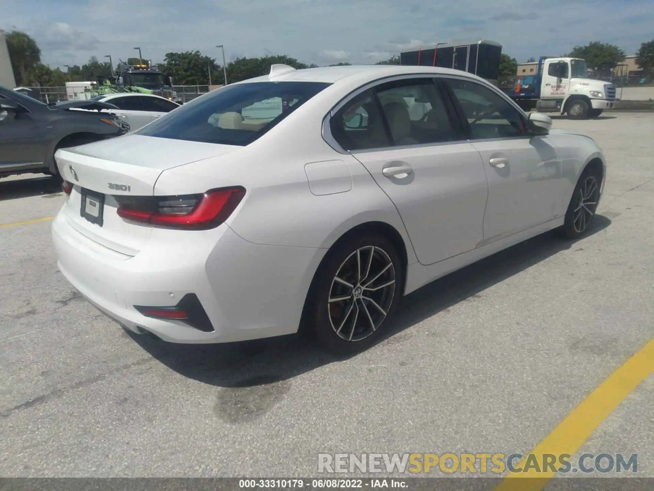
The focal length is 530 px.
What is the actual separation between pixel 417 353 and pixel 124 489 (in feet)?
5.81

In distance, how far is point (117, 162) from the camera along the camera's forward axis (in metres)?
2.72

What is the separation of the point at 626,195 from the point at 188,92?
120 ft

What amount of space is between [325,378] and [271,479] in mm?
795

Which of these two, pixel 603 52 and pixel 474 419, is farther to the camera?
pixel 603 52

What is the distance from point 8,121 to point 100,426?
683cm

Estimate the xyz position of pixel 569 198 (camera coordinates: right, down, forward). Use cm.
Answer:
(223, -43, 493)

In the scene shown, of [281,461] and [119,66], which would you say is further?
[119,66]

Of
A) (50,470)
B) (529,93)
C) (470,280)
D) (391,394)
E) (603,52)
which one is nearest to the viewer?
(50,470)

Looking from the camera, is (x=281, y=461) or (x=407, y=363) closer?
(x=281, y=461)

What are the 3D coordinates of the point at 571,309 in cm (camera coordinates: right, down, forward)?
(176, 46, 385)

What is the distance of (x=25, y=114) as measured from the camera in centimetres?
796

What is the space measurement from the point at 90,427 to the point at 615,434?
2.51 m

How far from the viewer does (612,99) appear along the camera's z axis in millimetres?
23125

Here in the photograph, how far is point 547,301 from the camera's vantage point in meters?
3.99

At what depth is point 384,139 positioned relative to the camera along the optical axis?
130 inches

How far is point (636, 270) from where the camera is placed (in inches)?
181

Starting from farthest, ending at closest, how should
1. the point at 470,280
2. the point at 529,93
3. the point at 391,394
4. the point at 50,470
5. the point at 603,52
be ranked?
1. the point at 603,52
2. the point at 529,93
3. the point at 470,280
4. the point at 391,394
5. the point at 50,470

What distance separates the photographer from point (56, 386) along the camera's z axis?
295 cm

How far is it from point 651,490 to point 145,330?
92.9 inches

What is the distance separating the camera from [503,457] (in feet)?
7.82

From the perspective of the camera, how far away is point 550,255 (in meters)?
4.99

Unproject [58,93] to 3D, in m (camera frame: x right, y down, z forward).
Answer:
(-19.47, -11.04, 38.81)
